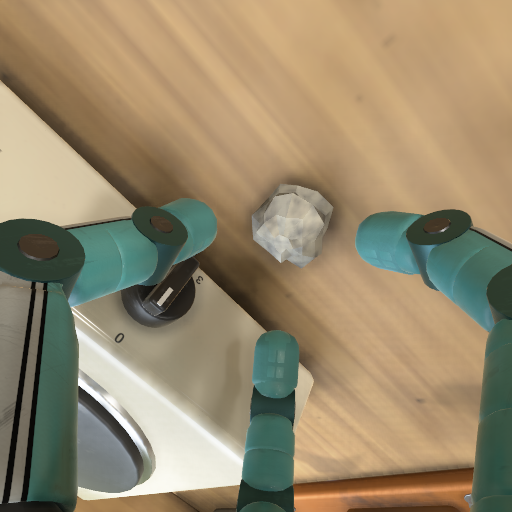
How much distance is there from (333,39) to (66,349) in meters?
0.133

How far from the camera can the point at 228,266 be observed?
219 mm

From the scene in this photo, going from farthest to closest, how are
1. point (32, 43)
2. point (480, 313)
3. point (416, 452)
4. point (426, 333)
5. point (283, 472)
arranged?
point (416, 452) → point (426, 333) → point (32, 43) → point (283, 472) → point (480, 313)

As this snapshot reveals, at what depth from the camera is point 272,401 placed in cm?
14.4

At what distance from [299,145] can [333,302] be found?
9.1 centimetres

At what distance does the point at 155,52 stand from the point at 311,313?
155 millimetres

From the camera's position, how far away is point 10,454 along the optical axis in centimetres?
4.9

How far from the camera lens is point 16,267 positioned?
0.070m

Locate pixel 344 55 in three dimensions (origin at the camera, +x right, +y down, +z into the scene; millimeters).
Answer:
(33, -74, 137)

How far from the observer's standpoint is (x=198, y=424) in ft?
0.604

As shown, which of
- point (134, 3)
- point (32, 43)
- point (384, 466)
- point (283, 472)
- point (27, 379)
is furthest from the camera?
point (384, 466)

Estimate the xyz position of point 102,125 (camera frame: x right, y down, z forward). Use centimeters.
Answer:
(-7.7, -6.5, 18.8)

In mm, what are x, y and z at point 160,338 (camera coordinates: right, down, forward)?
(-47, 40, 182)

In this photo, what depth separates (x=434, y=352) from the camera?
20.9 cm

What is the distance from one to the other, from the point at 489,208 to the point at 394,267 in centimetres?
7.0

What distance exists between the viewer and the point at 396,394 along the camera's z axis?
0.787 feet

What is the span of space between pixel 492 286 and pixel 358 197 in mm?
98

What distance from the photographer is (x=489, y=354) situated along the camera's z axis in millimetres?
68

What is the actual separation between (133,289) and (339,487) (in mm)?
270

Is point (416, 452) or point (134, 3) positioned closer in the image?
point (134, 3)

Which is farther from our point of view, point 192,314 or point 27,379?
point 192,314

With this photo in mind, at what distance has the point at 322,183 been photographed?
0.557 feet

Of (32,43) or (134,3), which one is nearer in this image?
(134,3)
